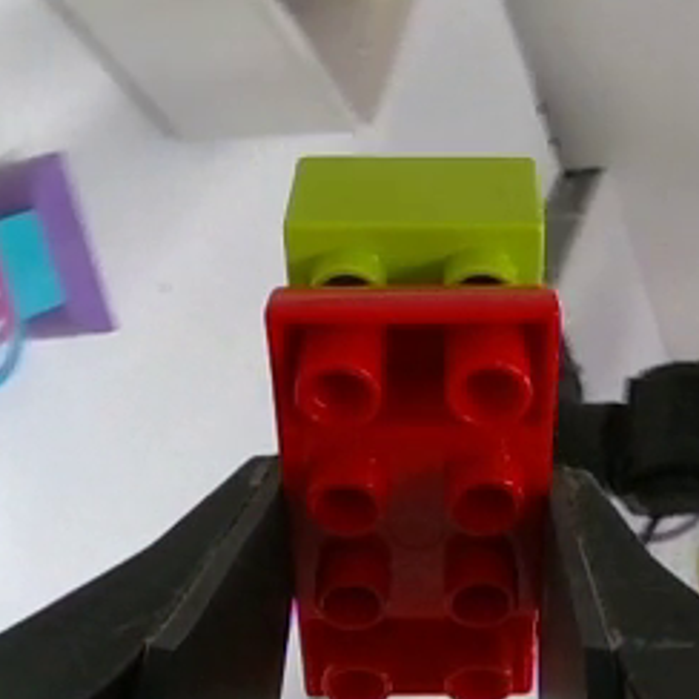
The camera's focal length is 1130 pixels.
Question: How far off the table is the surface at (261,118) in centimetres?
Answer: 5.4

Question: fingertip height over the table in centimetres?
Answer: 23.5

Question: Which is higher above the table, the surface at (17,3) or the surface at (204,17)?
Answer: surface at (204,17)

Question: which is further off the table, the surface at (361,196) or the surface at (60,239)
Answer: surface at (361,196)

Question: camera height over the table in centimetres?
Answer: 31.2

